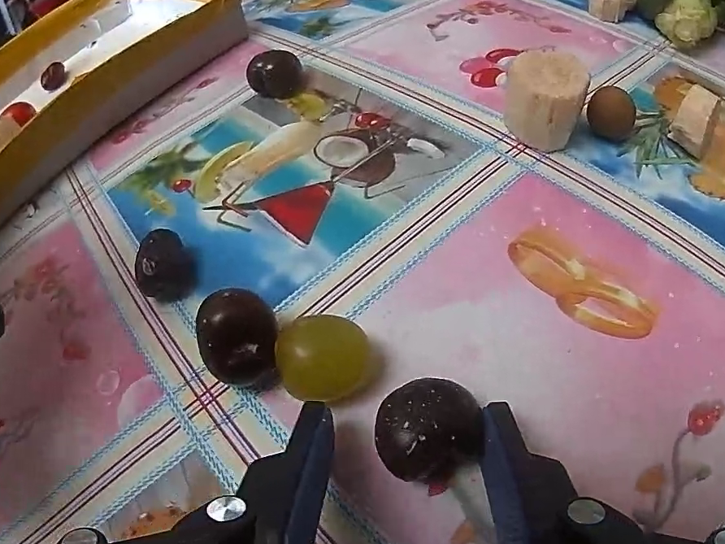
### From the camera's view, compared with the dark round fruit at (428,429), is the brown egg-like fruit at (610,112) right or left?
right

### right or left: where does the dark plum have to go to get to the brown egg-like fruit at (610,112)?
right

### To bring the brown egg-like fruit at (610,112) over to the dark plum, does the robot need to move it down or up in the image?
down

### Toward the brown egg-like fruit at (610,112) in the image: is the green grape moved up or down?
up

### Is the green grape narrow enough for the robot's fingers, which open to 60 mm? True or false?
true

### If the robot picked up the brown egg-like fruit at (610,112) and carried it to the dark round fruit at (428,429), would that object end up farther from the camera or closer to it than where it started?
closer

### To reach the dark plum, which vertical direction in the picture must the dark round fruit at (428,429) travel?
up

### Horizontally in the photo, is the path from the green grape to the brown egg-like fruit at (610,112) to the right or to the left?
right

